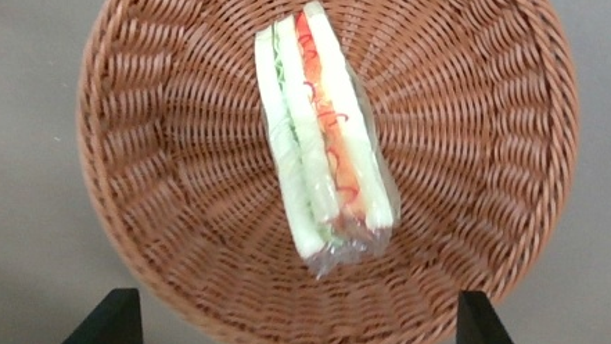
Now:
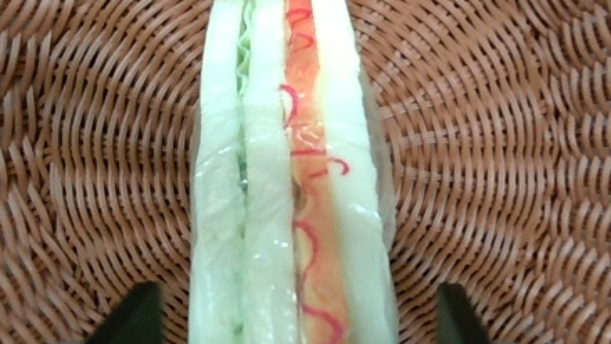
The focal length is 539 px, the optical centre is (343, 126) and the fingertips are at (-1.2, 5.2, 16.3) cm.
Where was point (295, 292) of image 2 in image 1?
[332, 180]
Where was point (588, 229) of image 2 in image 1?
[517, 127]
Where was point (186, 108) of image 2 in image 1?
[251, 109]
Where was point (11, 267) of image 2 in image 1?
[172, 226]
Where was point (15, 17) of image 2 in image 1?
[143, 78]
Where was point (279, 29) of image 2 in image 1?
[296, 50]
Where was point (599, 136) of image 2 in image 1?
[509, 66]
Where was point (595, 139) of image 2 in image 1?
[507, 69]
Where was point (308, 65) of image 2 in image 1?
[316, 67]
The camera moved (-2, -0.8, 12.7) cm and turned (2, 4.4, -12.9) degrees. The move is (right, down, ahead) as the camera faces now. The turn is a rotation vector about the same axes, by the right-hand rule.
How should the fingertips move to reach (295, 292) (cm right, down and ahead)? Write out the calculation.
Same point in image 1: (332, 180)
Lens distortion: small
Without the rotation = (332, 180) rotated by (-2, -4.4, 12.9) degrees = (277, 191)
Parallax in y = 191 - 292 = -101 px
Pixels from centre = 191 - 126 = 65 px
Depth = (focal length · move down - pixels from centre · move ahead) / parallax = (539 · (-0.8) - 65 · 12.7) / (-101) = (-431.2 - 825.5) / (-101) = -1256.7 / (-101) = 12.4 cm
Right of the camera = (x - centre x) · depth / focal length = (295 - 343) · 12.4 / 539 = -1.1 cm
Down from the camera = (y - centre y) · depth / focal length = (292 - 126) · 12.4 / 539 = 3.8 cm
From the fingertips = (right, down, depth) - fingertips = (-1.1, 3.8, 12.4) - (-1.2, 5.2, 16.3) = (0.1, -1.4, -3.9) cm
Between the fingers? no
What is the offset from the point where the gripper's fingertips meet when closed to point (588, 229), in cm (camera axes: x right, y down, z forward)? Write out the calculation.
Same point in image 1: (517, 127)
Lens distortion: small
Without the rotation = (517, 127) rotated by (-2, -4.4, 12.9) degrees = (466, 179)
Parallax in x = 466 - 588 = -122 px
Pixels from centre = 466 - 343 = 123 px
Depth = (focal length · move right - pixels from centre · move ahead) / parallax = (539 · (-2) - 123 · 12.7) / (-122) = (-1078 - 1562.1) / (-122) = -2640.1 / (-122) = 21.6 cm
Right of the camera = (x - centre x) · depth / focal length = (588 - 343) · 21.6 / 539 = 9.8 cm
Down from the camera = (y - centre y) · depth / focal length = (229 - 126) · 21.6 / 539 = 4.1 cm
From the fingertips = (right, down, depth) - fingertips = (9.8, 4.1, 21.6) - (-1.2, 5.2, 16.3) = (11.0, -1.1, 5.3) cm
Between the fingers? no
